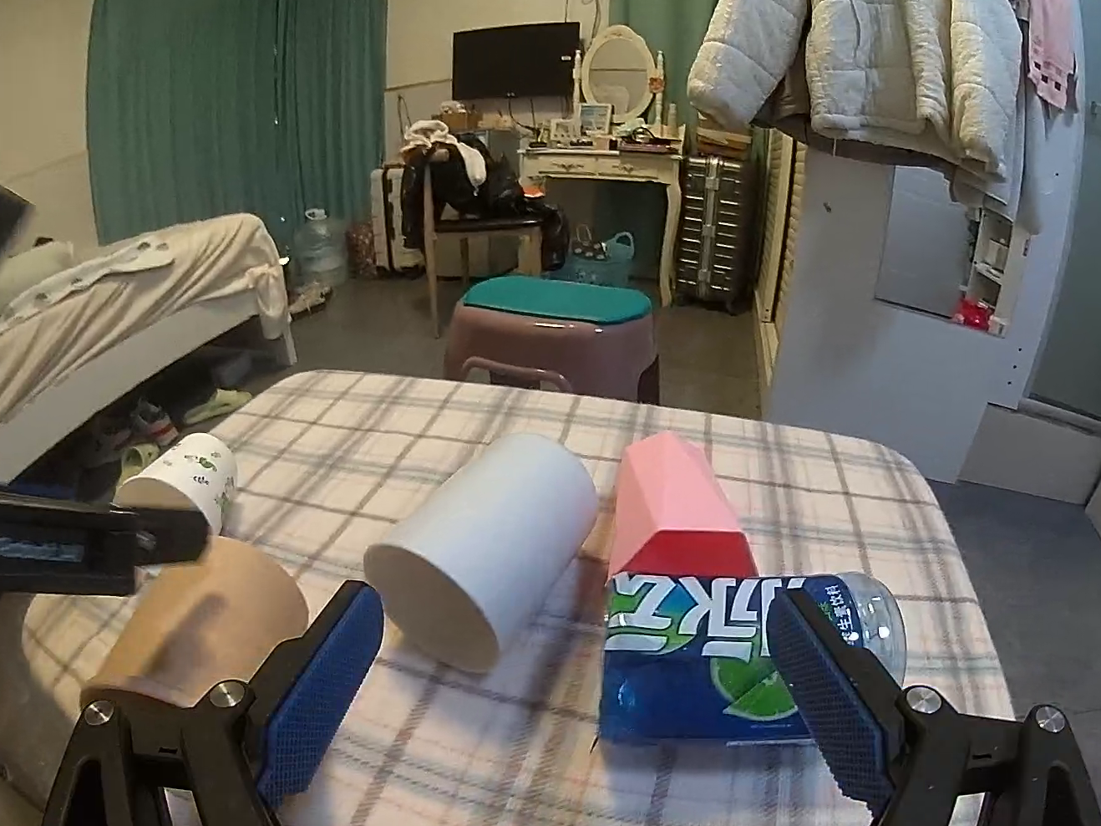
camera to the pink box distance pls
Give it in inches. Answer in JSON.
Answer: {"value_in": 8.1}
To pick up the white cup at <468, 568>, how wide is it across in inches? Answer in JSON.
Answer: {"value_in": 2.5}
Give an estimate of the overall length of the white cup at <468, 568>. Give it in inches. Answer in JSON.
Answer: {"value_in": 4.5}
